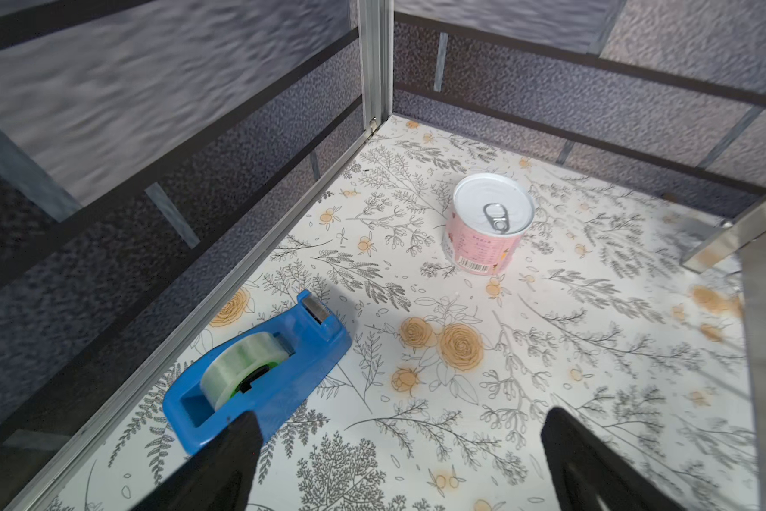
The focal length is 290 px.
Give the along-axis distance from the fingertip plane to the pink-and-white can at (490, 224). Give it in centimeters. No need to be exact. around 18 centimeters
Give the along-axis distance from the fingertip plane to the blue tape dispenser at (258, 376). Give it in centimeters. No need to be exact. around 8 centimeters
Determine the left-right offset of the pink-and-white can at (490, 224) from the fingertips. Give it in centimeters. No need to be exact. right: 8 centimeters
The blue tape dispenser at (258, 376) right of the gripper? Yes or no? no
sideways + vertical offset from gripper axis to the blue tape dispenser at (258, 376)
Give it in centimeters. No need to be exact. left: 9 centimeters, down: 7 centimeters
